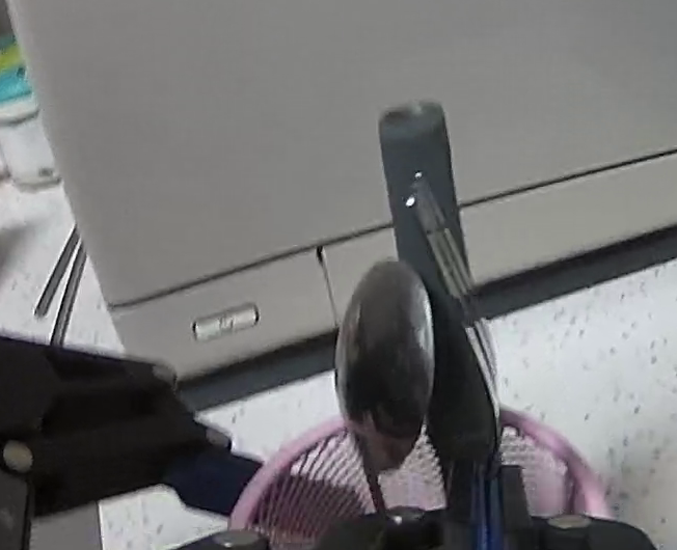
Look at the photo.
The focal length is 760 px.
<question>Quick check: how far is point [313, 305] from point [228, 185]? Use centimeters. Return JSON.</question>
<answer>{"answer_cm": 7}</answer>
<question>Checking: how far is point [116, 280] from my camera right now? Use centimeters. Return JSON.</question>
<answer>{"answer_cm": 32}</answer>
<question>camera to point [125, 444] longer than camera to point [128, 238]? Return JSON.</question>
<answer>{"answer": false}</answer>
<question>Point [559, 195] — depth? Use centimeters. Return JSON.</question>
<answer>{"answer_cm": 35}</answer>
<question>In the actual world, point [128, 238] is how far from point [125, 444]? Use centimeters. Return JSON.</question>
<answer>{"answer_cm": 14}</answer>
<question>Depth estimate for point [546, 177], please. Use centimeters. Return JSON.</question>
<answer>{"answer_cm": 35}</answer>
<question>What's the depth of point [313, 305] in this frame? Use centimeters. Return JSON.</question>
<answer>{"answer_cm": 35}</answer>
<question>Point [228, 185] is how far from the camera? Use centimeters. Return JSON.</question>
<answer>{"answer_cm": 31}</answer>
